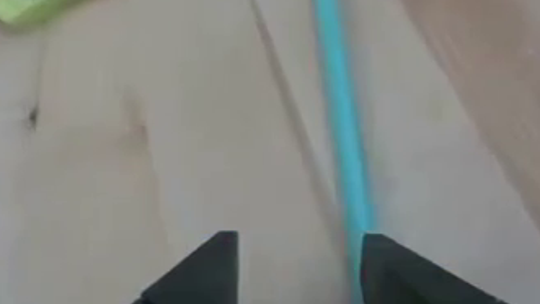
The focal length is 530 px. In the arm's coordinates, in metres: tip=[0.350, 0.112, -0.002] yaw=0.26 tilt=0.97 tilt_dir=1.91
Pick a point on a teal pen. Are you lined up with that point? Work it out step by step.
Teal pen: pixel (335, 95)
Going straight down, the gripper lands at: (305, 284)
Offset right in the picture ≈ 0.011 m
Offset up in the picture ≈ 0.055 m
Picture right, in the arm's axes = (cos(yaw), sin(yaw)) = (cos(0.26), sin(0.26)) = (0.966, 0.257)
Picture up, in the arm's axes = (-sin(yaw), cos(yaw)) = (-0.257, 0.966)
Move = offset right · picture right + offset up · picture up = 0.011 · (0.966, 0.257) + 0.055 · (-0.257, 0.966) = (-0.004, 0.056) m
New position = tip + move = (0.350, 0.112) + (-0.004, 0.056) = (0.346, 0.168) m
Length of the move = √((-0.004)² + 0.056²) = 0.056 m
Lined up (within 0.02 m)? 0.056 ≥ 0.02, so no
